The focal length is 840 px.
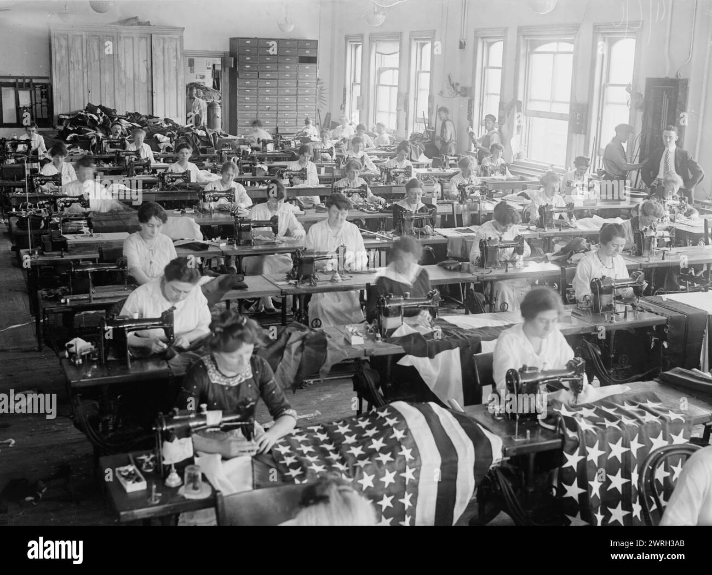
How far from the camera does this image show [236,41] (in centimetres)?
1928

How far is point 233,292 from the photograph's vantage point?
5742 millimetres

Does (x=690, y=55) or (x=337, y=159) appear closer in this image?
(x=690, y=55)

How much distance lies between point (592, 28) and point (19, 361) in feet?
29.9

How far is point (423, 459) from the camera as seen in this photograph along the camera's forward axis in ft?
11.1

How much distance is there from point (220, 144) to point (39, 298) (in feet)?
31.2

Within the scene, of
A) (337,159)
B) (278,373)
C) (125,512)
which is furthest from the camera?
(337,159)

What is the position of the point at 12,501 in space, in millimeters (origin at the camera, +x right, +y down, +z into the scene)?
(-1740, 1083, 4230)

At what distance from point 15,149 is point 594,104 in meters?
8.65

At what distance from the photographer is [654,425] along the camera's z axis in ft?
12.4

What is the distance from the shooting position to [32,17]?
17.3 metres

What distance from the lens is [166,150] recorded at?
14297mm

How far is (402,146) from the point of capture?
1230cm

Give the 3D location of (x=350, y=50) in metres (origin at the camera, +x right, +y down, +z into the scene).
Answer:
(-0.14, -5.72, 20.14)

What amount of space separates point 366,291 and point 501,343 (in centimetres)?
236

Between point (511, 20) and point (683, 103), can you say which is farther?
point (511, 20)

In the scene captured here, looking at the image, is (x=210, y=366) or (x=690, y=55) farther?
(x=690, y=55)

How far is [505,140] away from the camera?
14.2 metres

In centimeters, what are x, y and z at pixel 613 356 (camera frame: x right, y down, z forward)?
(175, 47, 568)

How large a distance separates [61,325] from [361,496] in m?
5.06

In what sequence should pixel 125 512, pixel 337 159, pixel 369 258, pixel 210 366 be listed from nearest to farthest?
pixel 125 512, pixel 210 366, pixel 369 258, pixel 337 159

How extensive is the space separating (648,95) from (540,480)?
8.11 meters

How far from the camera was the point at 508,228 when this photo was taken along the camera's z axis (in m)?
6.98
